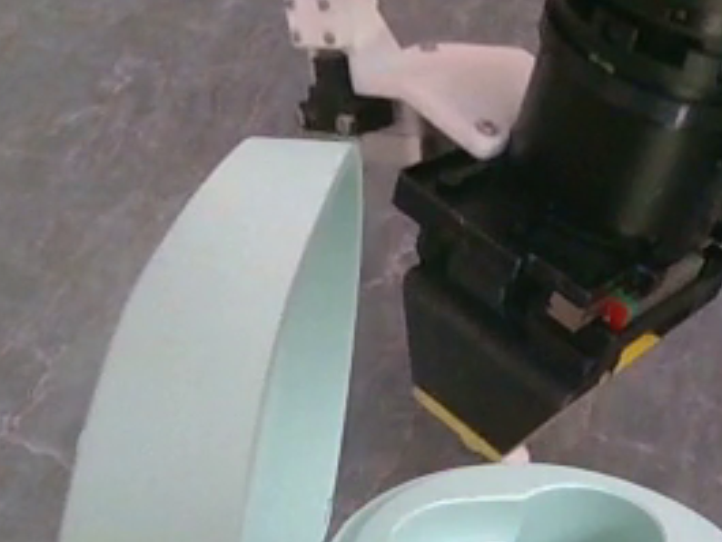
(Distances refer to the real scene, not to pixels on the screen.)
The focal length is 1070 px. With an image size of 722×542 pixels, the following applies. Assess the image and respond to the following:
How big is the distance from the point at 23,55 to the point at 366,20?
0.238 meters

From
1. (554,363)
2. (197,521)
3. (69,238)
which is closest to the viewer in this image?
(197,521)

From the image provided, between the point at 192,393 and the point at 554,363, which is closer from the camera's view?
the point at 192,393

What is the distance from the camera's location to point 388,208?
447mm

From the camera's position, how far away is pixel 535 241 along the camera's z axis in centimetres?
26.2

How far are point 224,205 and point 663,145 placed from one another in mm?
194

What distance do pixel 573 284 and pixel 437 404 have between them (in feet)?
0.249

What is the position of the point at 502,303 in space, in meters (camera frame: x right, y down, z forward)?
(0.035, 0.008, 0.264)

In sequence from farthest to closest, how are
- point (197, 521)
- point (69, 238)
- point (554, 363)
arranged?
1. point (69, 238)
2. point (554, 363)
3. point (197, 521)

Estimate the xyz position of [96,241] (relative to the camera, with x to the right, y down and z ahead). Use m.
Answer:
(-0.098, -0.010, 0.427)

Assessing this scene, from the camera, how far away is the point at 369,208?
0.448 meters

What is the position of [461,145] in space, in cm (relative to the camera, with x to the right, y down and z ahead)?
(2.7, -3.3, 28.9)

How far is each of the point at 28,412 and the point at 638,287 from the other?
0.213 metres

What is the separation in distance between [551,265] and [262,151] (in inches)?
7.22

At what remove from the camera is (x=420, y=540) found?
96mm

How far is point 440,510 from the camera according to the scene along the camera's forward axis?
99 millimetres

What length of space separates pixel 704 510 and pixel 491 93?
0.162 m

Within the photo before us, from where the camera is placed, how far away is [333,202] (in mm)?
77

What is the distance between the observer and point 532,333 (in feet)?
0.902

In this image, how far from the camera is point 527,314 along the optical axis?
10.66 inches

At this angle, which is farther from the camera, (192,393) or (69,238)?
(69,238)

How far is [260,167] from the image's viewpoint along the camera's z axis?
0.078 metres
